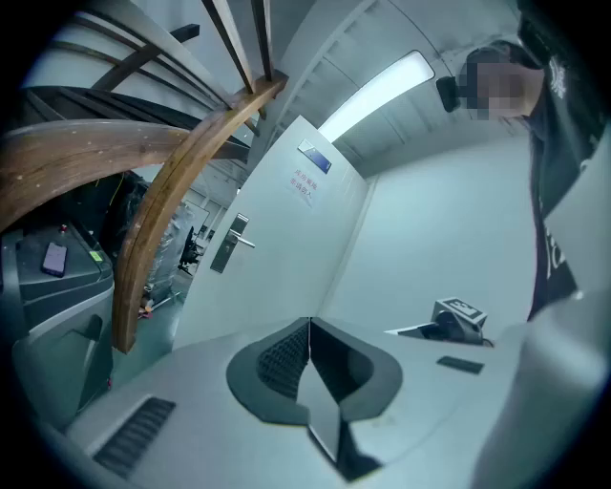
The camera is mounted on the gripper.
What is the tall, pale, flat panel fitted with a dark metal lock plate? A door
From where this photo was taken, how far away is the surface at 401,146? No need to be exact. 124 centimeters
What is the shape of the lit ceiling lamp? Long and narrow
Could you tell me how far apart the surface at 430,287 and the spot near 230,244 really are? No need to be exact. 114 centimeters
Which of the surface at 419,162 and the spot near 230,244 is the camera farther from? The surface at 419,162
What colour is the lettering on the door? The lettering on the door is red.
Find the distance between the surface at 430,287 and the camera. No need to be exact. 63 centimeters
